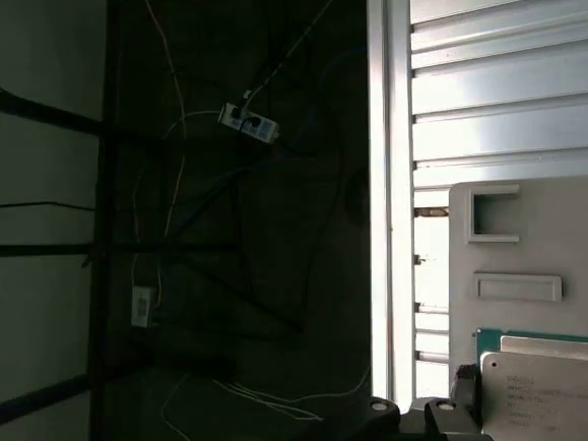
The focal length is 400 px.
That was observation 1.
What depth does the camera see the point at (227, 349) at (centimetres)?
Maybe 123 cm.
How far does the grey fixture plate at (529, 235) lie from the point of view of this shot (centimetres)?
The grey fixture plate at (529, 235) sits about 28 cm away.
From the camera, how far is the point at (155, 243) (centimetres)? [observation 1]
I'd estimate 132 cm.
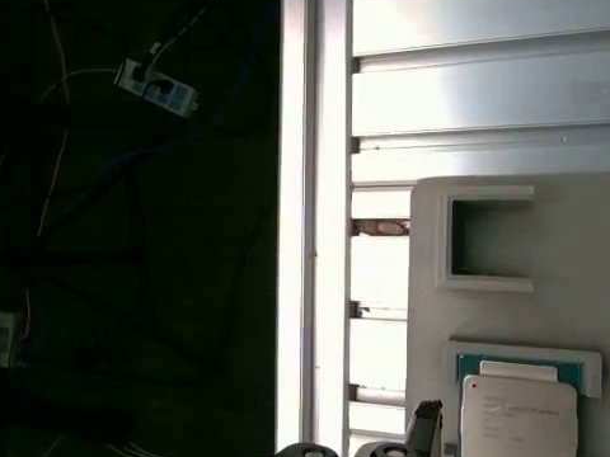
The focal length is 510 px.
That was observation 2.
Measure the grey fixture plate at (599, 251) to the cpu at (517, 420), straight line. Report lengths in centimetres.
About 7 cm apart.
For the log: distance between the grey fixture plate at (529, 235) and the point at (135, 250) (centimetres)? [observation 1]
~124 cm
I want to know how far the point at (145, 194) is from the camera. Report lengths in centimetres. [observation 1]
140 cm or so.
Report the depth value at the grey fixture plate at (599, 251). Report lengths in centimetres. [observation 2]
Around 20 cm.
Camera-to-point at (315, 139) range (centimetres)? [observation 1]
Roughly 114 cm.
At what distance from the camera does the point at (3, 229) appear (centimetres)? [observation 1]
About 116 cm from the camera.
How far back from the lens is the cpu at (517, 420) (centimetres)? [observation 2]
I'd say 20 cm.
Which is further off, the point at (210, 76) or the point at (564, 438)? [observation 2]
That would be the point at (210, 76).
